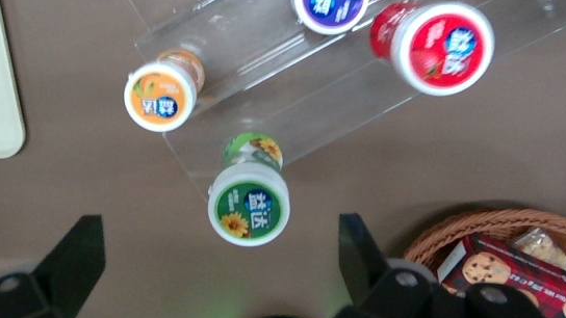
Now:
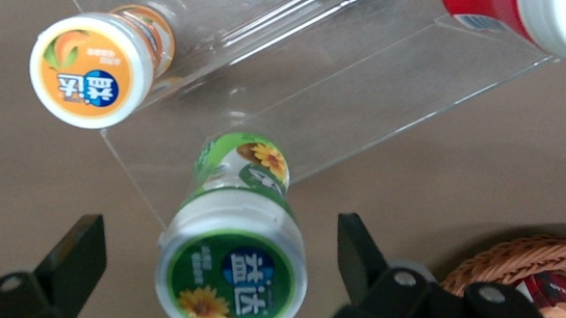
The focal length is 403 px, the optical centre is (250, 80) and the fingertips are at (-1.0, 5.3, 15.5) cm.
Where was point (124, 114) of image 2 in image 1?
[180, 122]
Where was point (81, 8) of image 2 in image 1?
[140, 51]
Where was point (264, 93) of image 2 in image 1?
[266, 107]
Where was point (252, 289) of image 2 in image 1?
[260, 213]
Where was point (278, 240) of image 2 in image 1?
[273, 187]
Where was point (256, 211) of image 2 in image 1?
[261, 172]
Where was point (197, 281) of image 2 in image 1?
[230, 209]
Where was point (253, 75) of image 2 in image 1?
[258, 96]
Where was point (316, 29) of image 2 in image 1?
[298, 66]
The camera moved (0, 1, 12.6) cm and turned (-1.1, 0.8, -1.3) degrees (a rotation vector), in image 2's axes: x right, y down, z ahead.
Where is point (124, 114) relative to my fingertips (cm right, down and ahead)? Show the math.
Match in image 1: (180, 122)
Lens distortion: small
With the camera's turn undone = (180, 122) rotated by (1.1, -0.8, 1.3) degrees = (173, 113)
Shift in x = 173 - 124 = 49 px
Pixels from centre = 173 - 250 = -77 px
Depth = (focal length * move right - pixels from centre * move ahead) / shift = (403 * 0 - (-77) * 12.6) / 49 = (0 - (-970.2)) / 49 = 970.2 / 49 = 19.8 cm
Right of the camera = (x - centre x) * depth / focal length = (124 - 250) * 19.8 / 403 = -6.2 cm
Down from the camera = (y - centre y) * depth / focal length = (114 - 80) * 19.8 / 403 = 1.7 cm
From the fingertips = (right, down, depth) - fingertips = (-6.2, 1.7, 19.8) - (-1.0, 5.3, 15.5) = (-5.2, -3.6, 4.3) cm
Would closing now pinch that exact spot? no
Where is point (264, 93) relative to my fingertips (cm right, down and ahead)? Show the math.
Match in image 1: (266, 107)
Lens distortion: small
With the camera's turn undone = (266, 107) rotated by (1.1, -0.8, 1.3) degrees = (260, 100)
Shift in y = 100 - 93 = 7 px, too small to triangulate
Depth by eye ~ 34.7 cm
Right of the camera = (x - centre x) * depth / focal length = (264 - 250) * 34.7 / 403 = 1.2 cm
Down from the camera = (y - centre y) * depth / focal length = (93 - 80) * 34.7 / 403 = 1.1 cm
From the fingertips = (right, down, depth) - fingertips = (1.2, 1.1, 34.7) - (-1.0, 5.3, 15.5) = (2.2, -4.2, 19.2) cm
Would closing now pinch that exact spot? no
